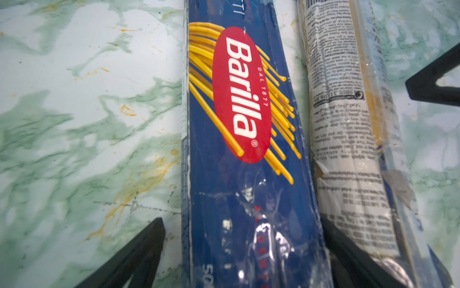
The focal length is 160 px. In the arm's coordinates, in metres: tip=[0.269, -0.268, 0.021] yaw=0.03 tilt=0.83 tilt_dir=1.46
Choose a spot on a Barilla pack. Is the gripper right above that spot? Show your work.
Barilla pack: at (253, 242)
Spot straight below the gripper: (238, 226)
Offset right in the image ≈ 0.001 m
Offset up in the image ≈ -0.001 m
Image right, in the arm's axes = (cos(yaw), sin(yaw)) = (cos(0.03), sin(0.03)) = (1.000, 0.030)
Image up, in the arm's axes = (-sin(yaw), cos(yaw)) = (-0.030, 1.000)
Move = offset right · image right + offset up · image up = 0.001 · (1.000, 0.030) + (-0.001) · (-0.030, 1.000) = (0.001, -0.001) m
Target = tip + move = (0.269, -0.268) + (0.001, -0.001) = (0.270, -0.269) m
Distance to move = √(0.001² + (-0.001)²) = 0.001 m
Lined up (within 0.02 m)? 0.001 < 0.02, so yes
